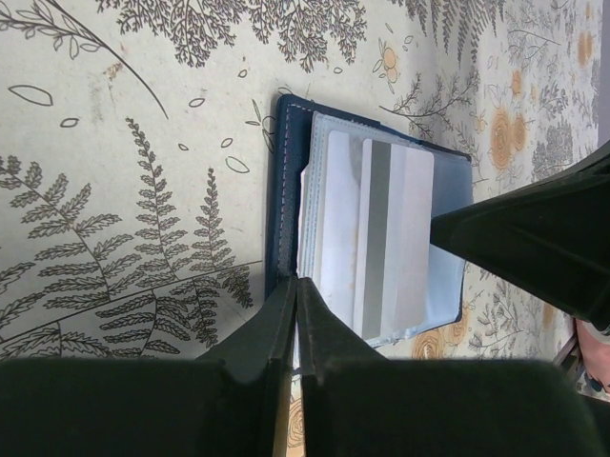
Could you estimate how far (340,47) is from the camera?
0.561 feet

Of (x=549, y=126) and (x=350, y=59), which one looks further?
(x=549, y=126)

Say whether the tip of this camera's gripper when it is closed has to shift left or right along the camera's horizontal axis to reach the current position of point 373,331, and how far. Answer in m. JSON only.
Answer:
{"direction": "right", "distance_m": 0.033}

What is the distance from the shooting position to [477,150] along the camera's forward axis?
276 mm

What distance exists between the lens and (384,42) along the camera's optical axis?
0.193 metres

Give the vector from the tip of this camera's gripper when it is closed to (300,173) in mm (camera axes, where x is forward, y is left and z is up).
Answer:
(2, -1, 40)

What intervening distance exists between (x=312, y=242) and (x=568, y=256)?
0.394 ft

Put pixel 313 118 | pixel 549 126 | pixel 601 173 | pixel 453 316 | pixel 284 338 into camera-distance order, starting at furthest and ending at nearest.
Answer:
pixel 549 126
pixel 453 316
pixel 601 173
pixel 313 118
pixel 284 338

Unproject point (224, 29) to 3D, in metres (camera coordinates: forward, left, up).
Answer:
(0.130, 0.026, 0.063)

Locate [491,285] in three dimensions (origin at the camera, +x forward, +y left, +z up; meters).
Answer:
(0.304, -0.139, -0.042)

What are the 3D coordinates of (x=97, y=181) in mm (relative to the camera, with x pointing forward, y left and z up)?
(105, 54, 12)

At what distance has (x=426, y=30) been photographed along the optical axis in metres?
0.220

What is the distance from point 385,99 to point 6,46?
15.1cm

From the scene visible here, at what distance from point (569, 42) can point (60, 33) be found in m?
0.502

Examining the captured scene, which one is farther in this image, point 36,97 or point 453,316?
point 453,316

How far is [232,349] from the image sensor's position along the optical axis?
8.0 cm

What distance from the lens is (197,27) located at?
124 mm

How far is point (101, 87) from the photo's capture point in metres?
0.105

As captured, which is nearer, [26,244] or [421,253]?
[26,244]

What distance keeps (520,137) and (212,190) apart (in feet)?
0.986

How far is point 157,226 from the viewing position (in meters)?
0.118

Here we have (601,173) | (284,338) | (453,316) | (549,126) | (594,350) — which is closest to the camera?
(284,338)

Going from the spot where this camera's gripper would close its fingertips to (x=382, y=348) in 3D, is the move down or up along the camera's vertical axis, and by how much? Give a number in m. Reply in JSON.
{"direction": "down", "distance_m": 0.039}

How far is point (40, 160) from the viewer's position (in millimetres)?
96

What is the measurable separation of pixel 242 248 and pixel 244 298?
18 mm

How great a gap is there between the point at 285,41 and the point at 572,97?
1.441 ft

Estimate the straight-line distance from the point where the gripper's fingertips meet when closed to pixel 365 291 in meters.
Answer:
0.040
